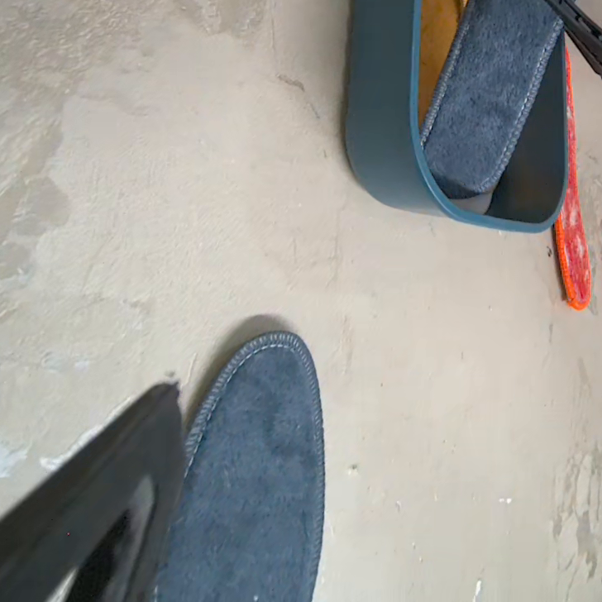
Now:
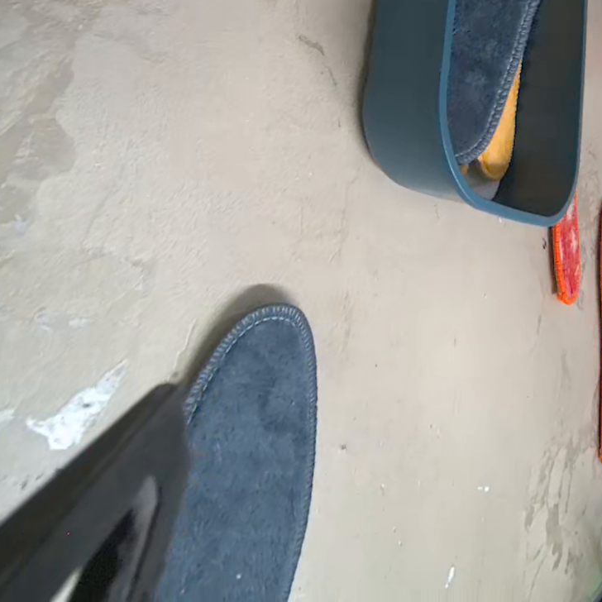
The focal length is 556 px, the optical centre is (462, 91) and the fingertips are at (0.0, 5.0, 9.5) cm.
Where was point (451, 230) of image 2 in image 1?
[449, 246]
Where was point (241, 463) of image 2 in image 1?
[250, 488]
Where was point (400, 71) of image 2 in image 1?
[376, 99]
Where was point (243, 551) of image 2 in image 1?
[258, 573]
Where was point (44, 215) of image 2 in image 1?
[44, 267]
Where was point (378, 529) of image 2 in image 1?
[396, 546]
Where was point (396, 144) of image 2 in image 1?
[380, 169]
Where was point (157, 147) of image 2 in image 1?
[147, 194]
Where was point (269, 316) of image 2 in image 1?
[267, 344]
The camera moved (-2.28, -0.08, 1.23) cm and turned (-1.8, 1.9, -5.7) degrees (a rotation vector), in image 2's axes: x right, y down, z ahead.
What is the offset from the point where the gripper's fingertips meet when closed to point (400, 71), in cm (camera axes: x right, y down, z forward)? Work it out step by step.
Match in image 1: (376, 99)
Lens distortion: small
With the camera's turn undone = (376, 99) rotated by (1.8, -1.9, 5.7) degrees = (358, 72)
Parallax in x = 358 − 400 = -42 px
Pixels from centre = 358 − 462 = -104 px
Depth = (focal length × move right − pixels from centre × move ahead) ÷ parallax = (556 × (-2.28) − (-104) × 1.23) ÷ (-42) = (-1267.68 − (-127.92)) ÷ (-42) = -1139.76 ÷ (-42) = 27.1 cm
Right of the camera = (x − centre x) × depth ÷ focal length = (400 − 462) × 27.1 ÷ 556 = -3.0 cm
Down from the camera = (y − centre y) × depth ÷ focal length = (71 − 91) × 27.1 ÷ 556 = -1.0 cm
From the fingertips = (right, down, depth) − fingertips = (-3.0, -1.0, 27.1) − (0.0, 5.0, 9.5) = (-3.0, -6.0, 17.6) cm
If I closed now, would that point be between the fingertips? no
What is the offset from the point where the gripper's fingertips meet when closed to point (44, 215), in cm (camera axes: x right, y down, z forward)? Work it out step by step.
Match in image 1: (44, 267)
Lens distortion: small
With the camera's turn undone = (44, 267) rotated by (1.8, -1.9, 5.7) degrees = (3, 208)
Parallax in x = 3 − 44 = -41 px
Pixels from centre = 3 − 462 = -459 px
Depth = (focal length × move right − pixels from centre × move ahead) ÷ parallax = (556 × (-2.28) − (-459) × 1.23) ÷ (-41) = (-1267.68 − (-564.57)) ÷ (-41) = -703.11 ÷ (-41) = 17.1 cm
Right of the camera ≈ -12.8 cm
Down from the camera ≈ 3.6 cm
From the fingertips = (right, down, depth) − fingertips = (-12.8, 3.6, 17.1) − (0.0, 5.0, 9.5) = (-12.8, -1.4, 7.6) cm
If I closed now, would that point be between the fingertips? no
